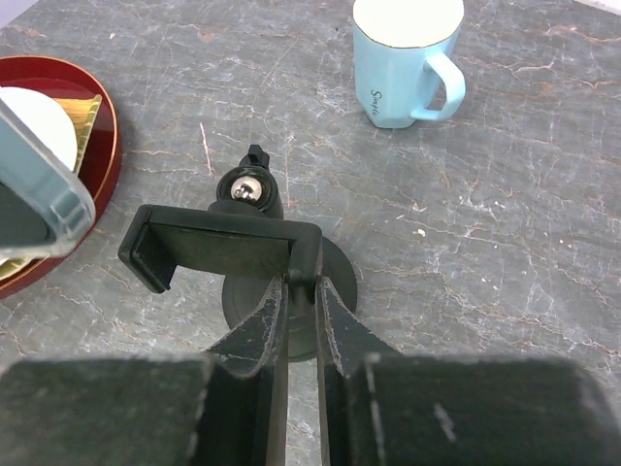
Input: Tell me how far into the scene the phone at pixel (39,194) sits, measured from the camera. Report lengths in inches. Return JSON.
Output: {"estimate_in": 2.8}
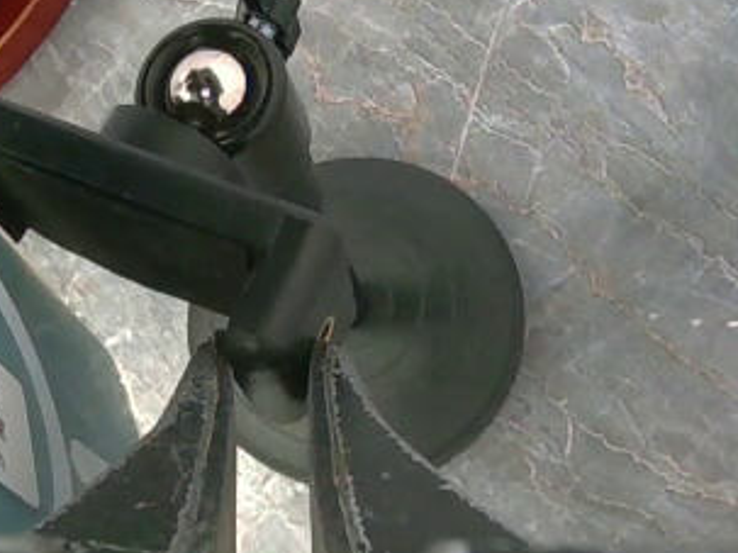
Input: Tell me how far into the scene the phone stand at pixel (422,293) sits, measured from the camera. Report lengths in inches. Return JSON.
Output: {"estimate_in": 12.3}
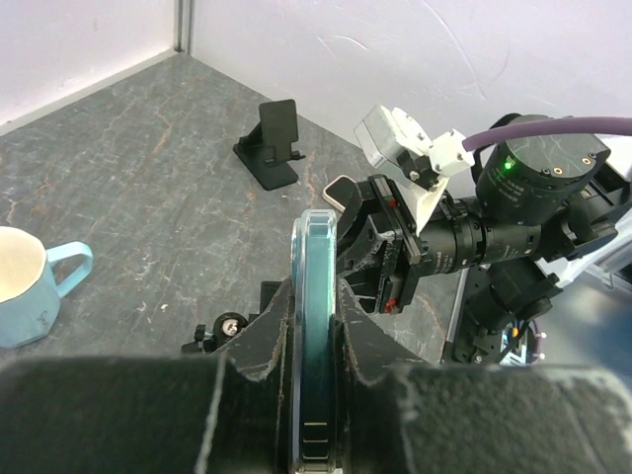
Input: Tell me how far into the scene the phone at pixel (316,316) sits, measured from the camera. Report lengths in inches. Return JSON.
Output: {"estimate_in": 4.1}
